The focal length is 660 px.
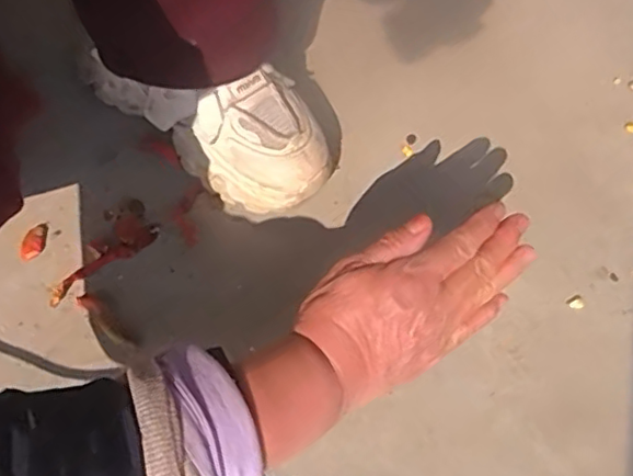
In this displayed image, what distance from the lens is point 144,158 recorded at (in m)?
0.575

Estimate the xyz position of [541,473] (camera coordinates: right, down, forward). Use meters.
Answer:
(0.155, 0.162, 0.457)

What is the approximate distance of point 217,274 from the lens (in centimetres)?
53.5

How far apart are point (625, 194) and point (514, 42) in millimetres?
198

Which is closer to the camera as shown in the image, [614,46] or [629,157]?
[629,157]

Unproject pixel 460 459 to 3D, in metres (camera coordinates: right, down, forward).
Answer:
(0.100, 0.153, 0.461)

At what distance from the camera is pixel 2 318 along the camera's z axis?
1.620 ft

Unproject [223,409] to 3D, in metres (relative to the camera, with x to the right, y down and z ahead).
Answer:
(-0.044, 0.081, 0.314)

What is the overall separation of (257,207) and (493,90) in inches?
10.44

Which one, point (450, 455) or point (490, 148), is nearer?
point (450, 455)

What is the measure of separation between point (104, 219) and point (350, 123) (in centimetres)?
23.3

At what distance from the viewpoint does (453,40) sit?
672 millimetres

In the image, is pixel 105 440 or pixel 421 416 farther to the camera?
pixel 421 416

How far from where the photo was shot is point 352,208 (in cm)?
56.3

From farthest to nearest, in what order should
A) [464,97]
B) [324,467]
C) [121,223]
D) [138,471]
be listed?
[464,97]
[121,223]
[324,467]
[138,471]

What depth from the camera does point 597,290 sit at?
532mm

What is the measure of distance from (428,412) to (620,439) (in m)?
0.137

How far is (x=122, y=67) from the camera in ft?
1.613

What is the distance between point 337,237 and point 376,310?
18.9 cm

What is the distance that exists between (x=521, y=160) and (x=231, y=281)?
0.279 meters

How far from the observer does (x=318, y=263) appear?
540 mm

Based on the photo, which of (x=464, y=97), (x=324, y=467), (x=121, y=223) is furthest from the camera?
(x=464, y=97)

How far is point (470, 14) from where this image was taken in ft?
2.280
